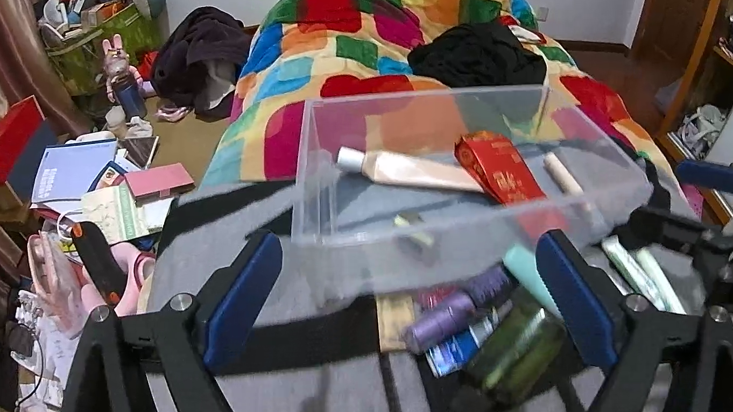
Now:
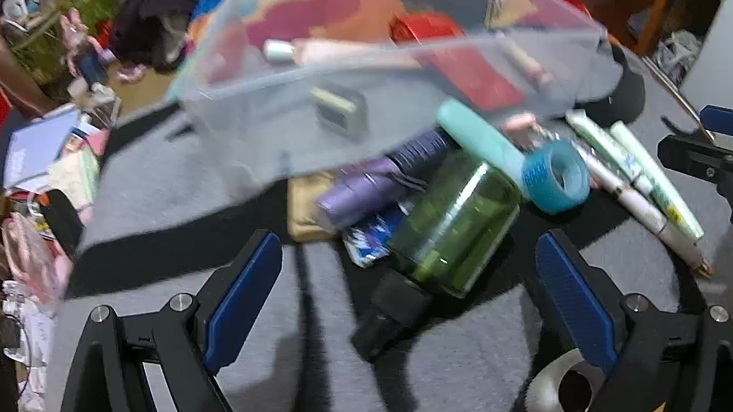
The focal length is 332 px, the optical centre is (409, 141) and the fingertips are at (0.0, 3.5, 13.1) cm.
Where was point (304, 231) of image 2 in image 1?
[392, 348]
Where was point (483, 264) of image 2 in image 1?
[533, 382]
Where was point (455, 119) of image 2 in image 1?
[518, 263]
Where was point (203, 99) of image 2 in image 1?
[311, 245]
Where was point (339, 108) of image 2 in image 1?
[417, 240]
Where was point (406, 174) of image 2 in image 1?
[477, 307]
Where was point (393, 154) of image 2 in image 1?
[469, 290]
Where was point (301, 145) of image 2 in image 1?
[382, 267]
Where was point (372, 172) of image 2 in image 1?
[452, 306]
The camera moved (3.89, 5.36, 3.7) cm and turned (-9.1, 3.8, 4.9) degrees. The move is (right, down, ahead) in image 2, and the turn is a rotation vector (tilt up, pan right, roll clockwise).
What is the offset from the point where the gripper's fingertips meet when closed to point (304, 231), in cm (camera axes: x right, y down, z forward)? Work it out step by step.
Match in image 1: (392, 348)
Lens distortion: too large to triangulate
Depth by eye ≈ 15.5 cm
Right of the camera ≈ -5.2 cm
Down from the camera ≈ 4.5 cm
From the fingertips = (right, down, depth) - fingertips = (-5.2, 4.5, 15.5) - (0.0, 3.5, 13.1) = (-5.2, 1.0, 2.4) cm
Between the fingers? no
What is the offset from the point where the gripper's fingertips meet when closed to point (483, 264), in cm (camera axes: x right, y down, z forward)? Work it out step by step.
Match in image 1: (533, 382)
Lens distortion: too large to triangulate
Depth by eye ≈ 12.4 cm
Right of the camera ≈ 2.9 cm
Down from the camera ≈ 4.9 cm
From the fingertips = (right, down, depth) - fingertips = (2.9, 4.9, 12.4) - (0.0, 3.5, 13.1) = (2.9, 1.4, -0.7) cm
Between the fingers? maybe
